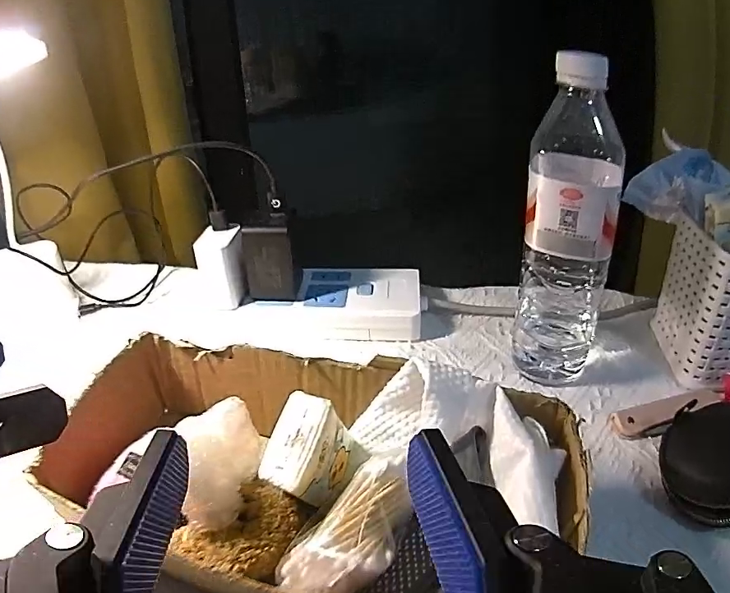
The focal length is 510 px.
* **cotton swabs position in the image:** (345, 538)
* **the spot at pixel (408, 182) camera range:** 0.843 metres
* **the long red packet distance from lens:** no long red packet in this image
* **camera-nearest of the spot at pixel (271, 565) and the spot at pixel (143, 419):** the spot at pixel (271, 565)
